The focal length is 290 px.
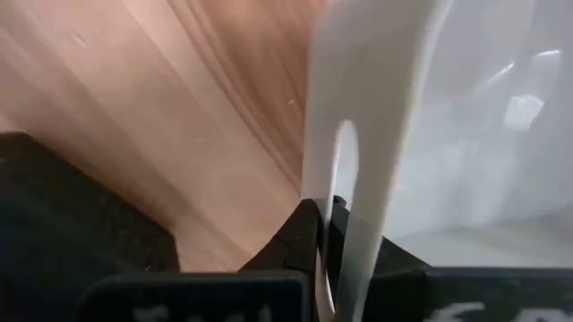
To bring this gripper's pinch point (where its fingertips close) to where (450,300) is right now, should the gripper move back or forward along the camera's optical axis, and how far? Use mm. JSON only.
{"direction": "back", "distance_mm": 74}

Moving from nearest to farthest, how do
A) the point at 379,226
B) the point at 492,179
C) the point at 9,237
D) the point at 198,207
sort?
the point at 379,226, the point at 9,237, the point at 198,207, the point at 492,179

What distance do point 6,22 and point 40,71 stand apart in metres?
0.020

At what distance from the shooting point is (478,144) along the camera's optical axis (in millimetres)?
195

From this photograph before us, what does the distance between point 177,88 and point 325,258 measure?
108mm

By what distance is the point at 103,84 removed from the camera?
135mm

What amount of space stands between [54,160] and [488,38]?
24.0cm

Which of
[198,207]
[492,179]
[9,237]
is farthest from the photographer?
[492,179]

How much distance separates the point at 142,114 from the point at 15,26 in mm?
57

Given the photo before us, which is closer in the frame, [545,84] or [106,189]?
[106,189]

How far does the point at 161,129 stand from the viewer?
150 mm

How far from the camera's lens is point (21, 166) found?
117 mm

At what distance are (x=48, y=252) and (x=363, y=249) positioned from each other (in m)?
0.128

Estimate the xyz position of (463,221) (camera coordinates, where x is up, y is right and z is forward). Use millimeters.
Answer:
(-43, 125, 209)

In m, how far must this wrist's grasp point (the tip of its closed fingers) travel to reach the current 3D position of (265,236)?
0.095

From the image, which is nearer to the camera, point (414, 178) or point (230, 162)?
point (230, 162)

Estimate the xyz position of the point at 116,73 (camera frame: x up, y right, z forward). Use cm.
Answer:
(4.1, -8.1, 13.5)

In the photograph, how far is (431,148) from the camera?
7.44 inches

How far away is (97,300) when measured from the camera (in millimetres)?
35

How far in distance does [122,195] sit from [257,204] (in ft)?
0.250

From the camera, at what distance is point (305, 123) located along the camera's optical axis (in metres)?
0.153

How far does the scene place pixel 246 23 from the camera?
139 millimetres

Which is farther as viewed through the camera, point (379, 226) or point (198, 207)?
point (198, 207)

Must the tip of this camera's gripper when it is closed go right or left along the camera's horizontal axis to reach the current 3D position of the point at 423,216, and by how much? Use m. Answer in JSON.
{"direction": "right", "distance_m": 0.082}

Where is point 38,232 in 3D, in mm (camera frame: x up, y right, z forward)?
(-28, -100, 114)

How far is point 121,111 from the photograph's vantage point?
0.465ft

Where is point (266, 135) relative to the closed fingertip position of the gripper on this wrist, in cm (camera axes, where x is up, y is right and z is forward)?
(3.3, -2.4, 5.5)
